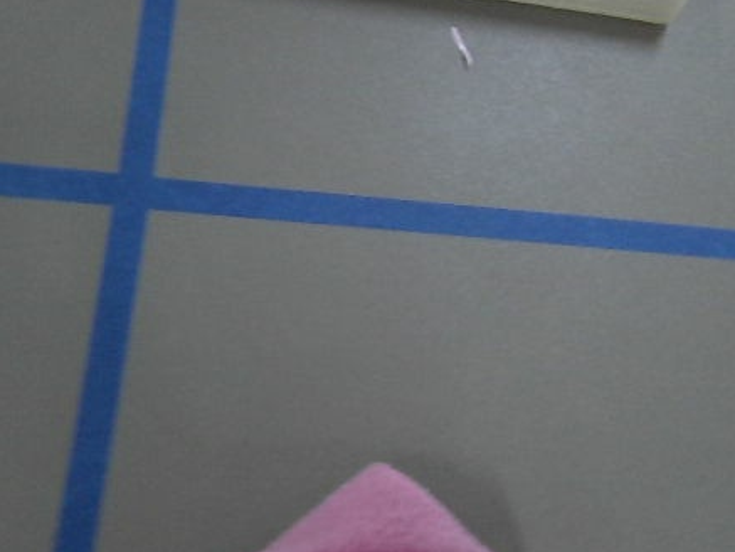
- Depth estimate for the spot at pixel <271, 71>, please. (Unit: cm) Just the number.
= 24.3
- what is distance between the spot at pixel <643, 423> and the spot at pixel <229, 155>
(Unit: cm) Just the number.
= 14.3
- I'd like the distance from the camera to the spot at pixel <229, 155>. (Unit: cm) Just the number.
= 23.3
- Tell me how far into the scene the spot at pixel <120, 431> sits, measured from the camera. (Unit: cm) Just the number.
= 20.6
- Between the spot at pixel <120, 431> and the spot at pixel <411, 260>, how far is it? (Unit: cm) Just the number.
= 9.3
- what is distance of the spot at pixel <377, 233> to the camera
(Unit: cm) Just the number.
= 23.0
